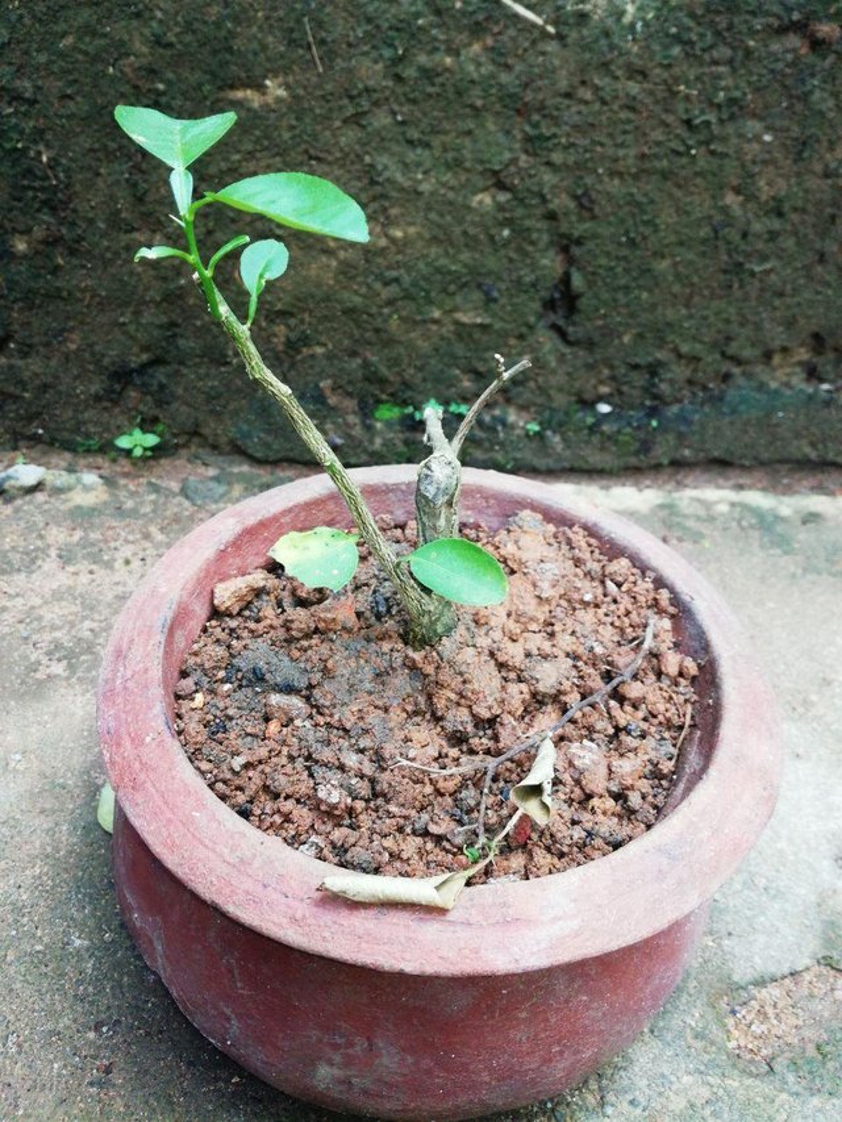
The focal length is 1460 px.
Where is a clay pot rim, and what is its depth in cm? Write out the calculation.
Position in the image: (478, 913)
Endpoints: (104, 750), (762, 824)
Apparent size = sqrt((762 - 104)^2 + (824 - 750)^2) = 662 px
Physical size: about 25.5 cm
Depth = focal length * physical size / apparent size = 1460 * 25.5 / 662 = 56.2 cm
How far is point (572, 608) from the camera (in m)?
0.677
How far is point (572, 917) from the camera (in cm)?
54.4
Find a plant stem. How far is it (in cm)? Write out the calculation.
Position in the image: (397, 572)
Endpoints: (198, 270), (440, 638)
Apparent size = sqrt((440 - 198)^2 + (638 - 270)^2) = 440 px
Physical size: about 18.4 cm
Depth = focal length * physical size / apparent size = 1460 * 18.4 / 440 = 61.1 cm
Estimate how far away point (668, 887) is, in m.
0.557
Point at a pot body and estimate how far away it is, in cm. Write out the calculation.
Position in the image: (388, 1013)
Endpoints: (146, 960), (625, 1045)
Apparent size = sqrt((625 - 146)^2 + (1045 - 960)^2) = 486 px
Physical size: about 19.3 cm
Depth = focal length * physical size / apparent size = 1460 * 19.3 / 486 = 58.0 cm
